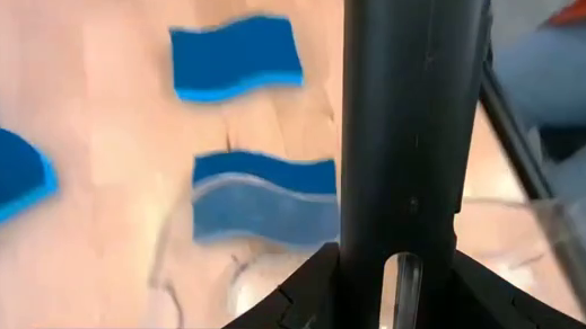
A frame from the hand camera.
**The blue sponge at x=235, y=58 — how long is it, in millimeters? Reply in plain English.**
The length of the blue sponge at x=235, y=58 is about 103 millimeters.

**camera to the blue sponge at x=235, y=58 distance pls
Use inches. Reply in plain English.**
Seen from the camera, the blue sponge at x=235, y=58 lies at a depth of 11.9 inches.

